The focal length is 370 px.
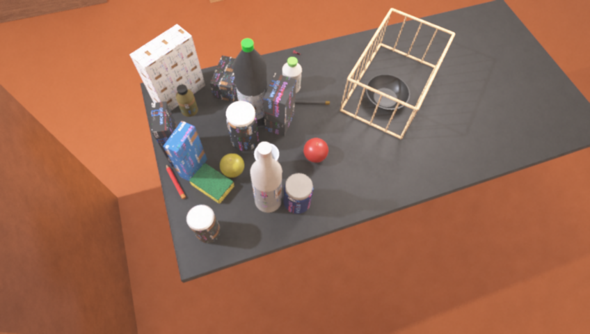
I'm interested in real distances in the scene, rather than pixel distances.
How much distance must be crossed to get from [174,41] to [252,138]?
1.125ft

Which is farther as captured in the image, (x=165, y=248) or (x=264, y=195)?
(x=165, y=248)

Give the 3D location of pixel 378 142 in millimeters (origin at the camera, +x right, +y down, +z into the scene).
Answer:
(259, -75, 1165)

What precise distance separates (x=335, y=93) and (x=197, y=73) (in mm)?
449

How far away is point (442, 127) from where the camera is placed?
120.0 cm

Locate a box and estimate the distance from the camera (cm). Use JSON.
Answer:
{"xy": [280, 104], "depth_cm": 102.0}

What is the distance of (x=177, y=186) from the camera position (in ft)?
3.486

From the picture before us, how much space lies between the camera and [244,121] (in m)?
1.008

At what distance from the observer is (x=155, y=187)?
6.181ft

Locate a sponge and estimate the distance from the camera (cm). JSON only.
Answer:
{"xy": [211, 183], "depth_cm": 104.9}

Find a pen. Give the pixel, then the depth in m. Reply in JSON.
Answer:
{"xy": [175, 182], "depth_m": 1.068}

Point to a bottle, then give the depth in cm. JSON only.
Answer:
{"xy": [186, 101], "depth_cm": 111.3}

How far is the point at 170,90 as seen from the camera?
1127 millimetres

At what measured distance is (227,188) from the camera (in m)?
1.045

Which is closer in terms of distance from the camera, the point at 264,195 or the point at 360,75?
the point at 264,195

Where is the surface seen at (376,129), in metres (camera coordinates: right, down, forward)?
(0.258, -0.118, 1.187)

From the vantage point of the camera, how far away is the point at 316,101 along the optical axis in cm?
121.5

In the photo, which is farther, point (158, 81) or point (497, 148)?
point (497, 148)

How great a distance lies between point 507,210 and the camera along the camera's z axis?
1.900 meters

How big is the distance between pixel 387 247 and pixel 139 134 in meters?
1.421

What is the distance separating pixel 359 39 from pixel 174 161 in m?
0.804
